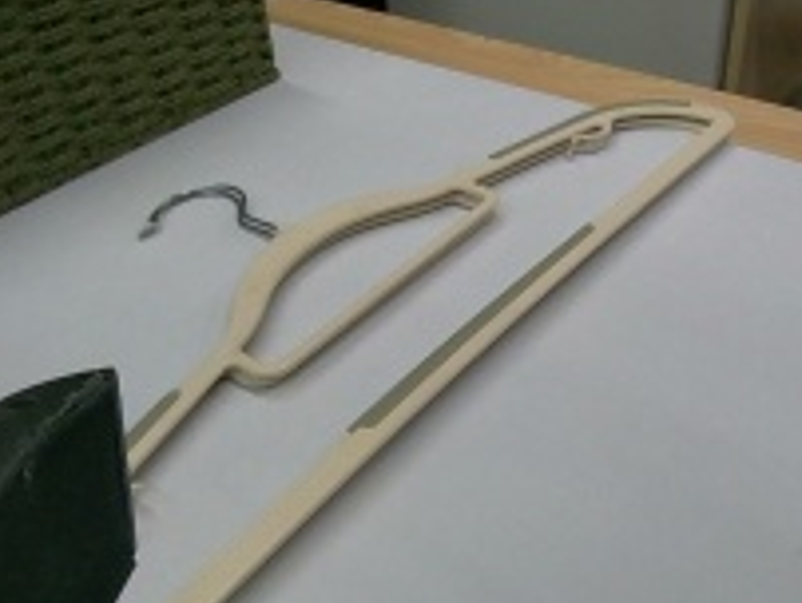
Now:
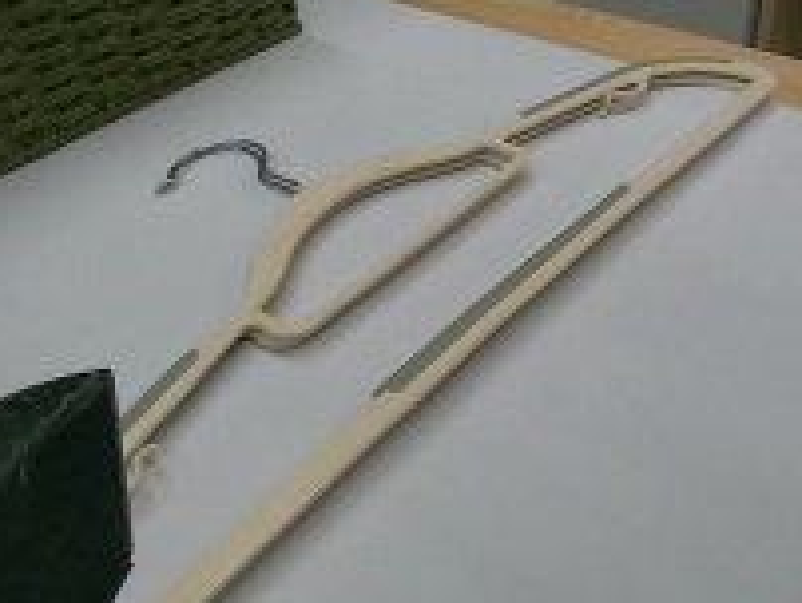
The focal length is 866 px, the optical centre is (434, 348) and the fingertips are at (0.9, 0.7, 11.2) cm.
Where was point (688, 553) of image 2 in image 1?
[659, 574]
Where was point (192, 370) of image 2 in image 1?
[174, 410]
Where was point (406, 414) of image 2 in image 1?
[381, 448]
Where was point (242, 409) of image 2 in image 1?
[223, 447]
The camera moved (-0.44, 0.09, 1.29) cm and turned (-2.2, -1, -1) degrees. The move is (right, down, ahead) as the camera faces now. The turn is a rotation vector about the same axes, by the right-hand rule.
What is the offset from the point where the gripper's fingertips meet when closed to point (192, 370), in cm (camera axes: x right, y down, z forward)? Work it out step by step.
In image 1: (174, 410)
Lens distortion: small
Corrected for the turn = (174, 410) rotated by (2.2, 1, 1) degrees = (190, 372)
Disparity in x = 190 - 192 = -2 px, too small to triangulate
Estimated depth ~ 31.2 cm
Right of the camera = (x - centre x) * depth / focal length = (192 - 434) * 31.2 / 866 = -8.7 cm
Down from the camera = (y - centre y) * depth / focal length = (370 - 348) * 31.2 / 866 = 0.8 cm
From the fingertips = (right, down, depth) - fingertips = (-8.7, 0.8, 31.2) - (0.9, 0.7, 11.2) = (-9.6, 0.1, 20.0) cm
Would the fingertips close on that exact spot? no
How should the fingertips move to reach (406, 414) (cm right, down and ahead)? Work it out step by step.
In image 1: (381, 448)
Lens distortion: small
Corrected for the turn = (381, 448) rotated by (2.2, 1, 1) degrees = (395, 414)
Disparity in x = 395 - 406 = -11 px
Pixels from centre = 395 - 434 = -39 px
Depth = (focal length * move right - pixels from centre * move ahead) / disparity = (866 * (-0.44) - (-39) * 1.29) / (-11) = (-381.04 - (-50.31)) / (-11) = -330.73 / (-11) = 30.1 cm
Right of the camera = (x - centre x) * depth / focal length = (406 - 434) * 30.1 / 866 = -1.0 cm
Down from the camera = (y - centre y) * depth / focal length = (414 - 348) * 30.1 / 866 = 2.3 cm
From the fingertips = (right, down, depth) - fingertips = (-1.0, 2.3, 30.1) - (0.9, 0.7, 11.2) = (-1.9, 1.6, 18.9) cm
Would the fingertips close on that exact spot? no
